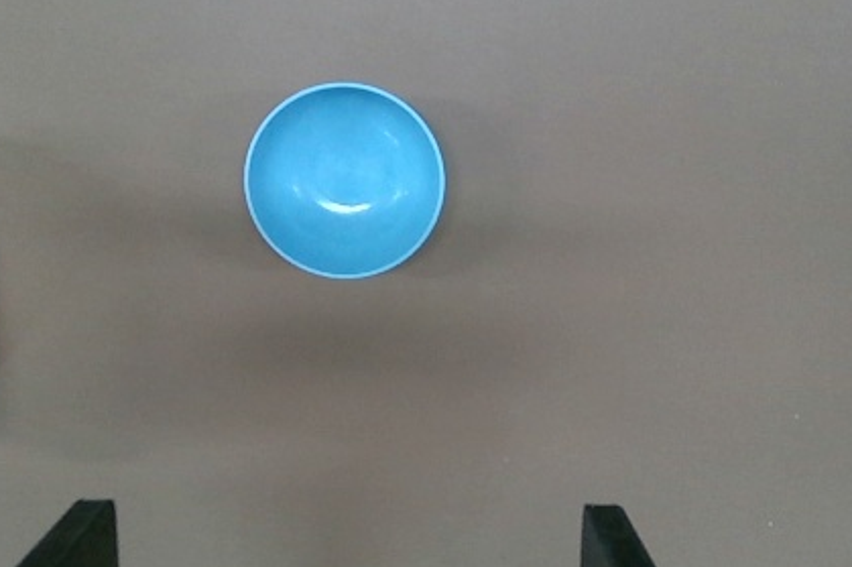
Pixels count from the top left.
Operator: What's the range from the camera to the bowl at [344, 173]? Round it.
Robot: Approximately 57 cm.
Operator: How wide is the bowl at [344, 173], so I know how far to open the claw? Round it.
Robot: Approximately 14 cm.
